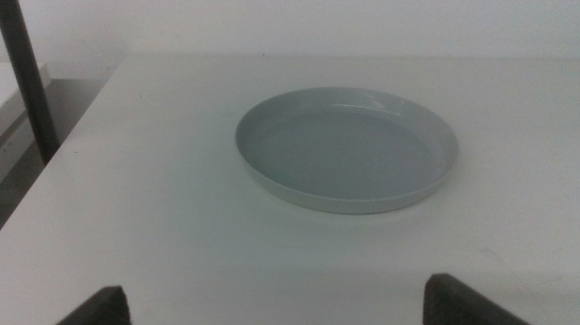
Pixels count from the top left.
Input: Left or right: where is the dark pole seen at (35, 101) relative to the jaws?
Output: Left.
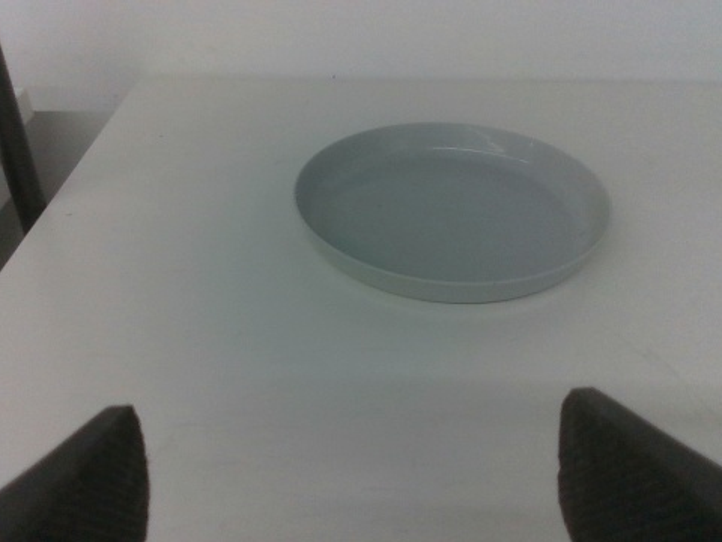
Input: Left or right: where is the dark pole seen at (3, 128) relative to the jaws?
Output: Left.
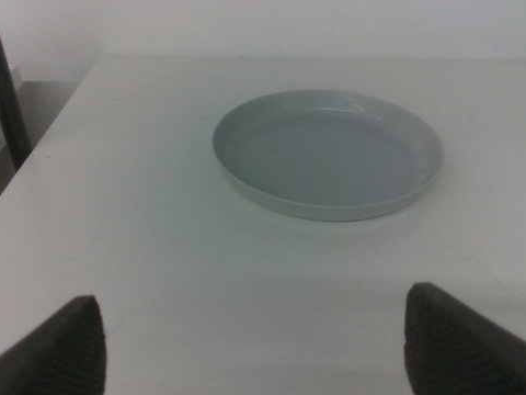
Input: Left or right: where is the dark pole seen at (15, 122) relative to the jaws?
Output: Left.
